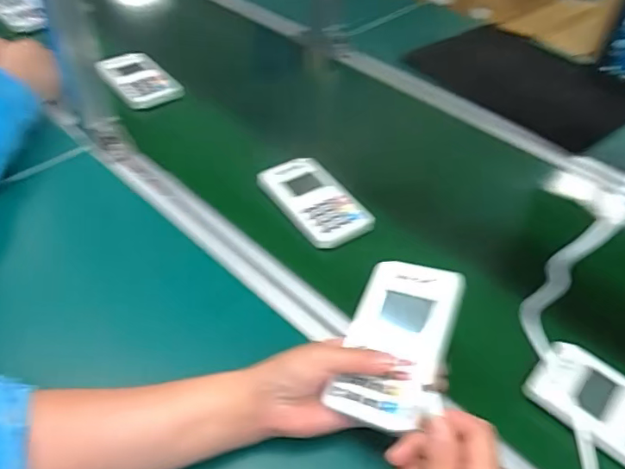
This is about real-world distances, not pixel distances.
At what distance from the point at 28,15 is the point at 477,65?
84.2 centimetres

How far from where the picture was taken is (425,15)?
1.123 m

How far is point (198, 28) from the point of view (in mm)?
1146

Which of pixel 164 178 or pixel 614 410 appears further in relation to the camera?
pixel 164 178

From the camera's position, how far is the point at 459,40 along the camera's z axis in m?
1.010

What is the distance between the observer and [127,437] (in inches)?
15.58

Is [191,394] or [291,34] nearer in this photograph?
[191,394]

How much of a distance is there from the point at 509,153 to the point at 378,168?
25.6cm

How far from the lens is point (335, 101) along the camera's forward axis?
101.2cm

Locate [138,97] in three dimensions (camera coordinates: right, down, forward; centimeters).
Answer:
(-26.7, -20.9, 79.9)

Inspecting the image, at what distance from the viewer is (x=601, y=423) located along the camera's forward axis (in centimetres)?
44.3

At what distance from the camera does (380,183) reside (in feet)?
3.237

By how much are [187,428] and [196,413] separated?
12 millimetres

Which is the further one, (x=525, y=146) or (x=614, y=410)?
(x=525, y=146)

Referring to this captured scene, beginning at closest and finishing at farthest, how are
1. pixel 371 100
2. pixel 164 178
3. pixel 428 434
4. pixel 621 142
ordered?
pixel 428 434 < pixel 164 178 < pixel 621 142 < pixel 371 100

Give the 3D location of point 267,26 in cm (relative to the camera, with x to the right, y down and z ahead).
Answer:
(-9.0, -41.6, 104.4)

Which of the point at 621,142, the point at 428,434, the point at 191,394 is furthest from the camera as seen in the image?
the point at 621,142

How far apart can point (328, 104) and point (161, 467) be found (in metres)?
0.774

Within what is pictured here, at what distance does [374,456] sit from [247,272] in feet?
0.783

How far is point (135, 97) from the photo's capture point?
798 millimetres

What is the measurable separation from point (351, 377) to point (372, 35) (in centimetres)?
79.5

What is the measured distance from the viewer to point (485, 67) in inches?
37.35

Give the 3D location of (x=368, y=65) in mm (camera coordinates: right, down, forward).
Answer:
(101, -304, 943)
